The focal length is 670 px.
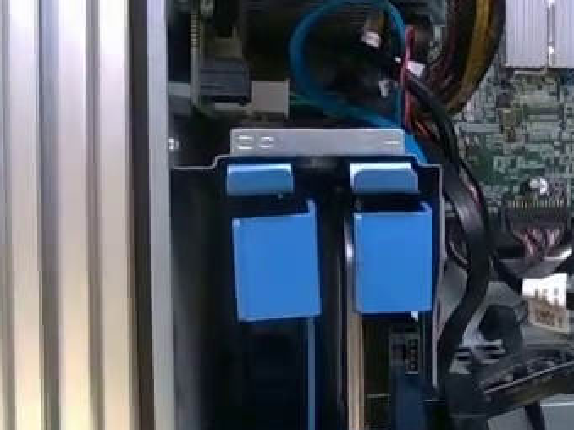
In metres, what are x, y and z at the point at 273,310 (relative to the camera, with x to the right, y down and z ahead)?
(-0.003, 0.024, 0.171)

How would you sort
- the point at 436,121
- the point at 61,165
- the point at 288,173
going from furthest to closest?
the point at 61,165 > the point at 436,121 > the point at 288,173

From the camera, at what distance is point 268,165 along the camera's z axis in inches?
6.74

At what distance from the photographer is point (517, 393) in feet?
0.58

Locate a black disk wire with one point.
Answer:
(473, 275)

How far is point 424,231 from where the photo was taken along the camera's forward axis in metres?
0.17

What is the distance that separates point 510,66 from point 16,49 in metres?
0.23

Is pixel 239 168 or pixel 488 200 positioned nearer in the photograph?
pixel 239 168

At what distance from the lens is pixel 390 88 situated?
0.744 feet

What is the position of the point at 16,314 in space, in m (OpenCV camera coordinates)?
(-0.123, 0.045, 0.328)

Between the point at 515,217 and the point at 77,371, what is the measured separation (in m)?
0.22

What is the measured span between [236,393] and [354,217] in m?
0.17

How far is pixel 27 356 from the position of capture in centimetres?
32.9

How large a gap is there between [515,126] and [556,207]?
0.142 ft

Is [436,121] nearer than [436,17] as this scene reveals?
Yes

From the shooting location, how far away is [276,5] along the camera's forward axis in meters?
0.24

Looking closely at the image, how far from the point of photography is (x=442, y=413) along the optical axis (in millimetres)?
142

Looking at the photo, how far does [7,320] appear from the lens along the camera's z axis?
12.91 inches
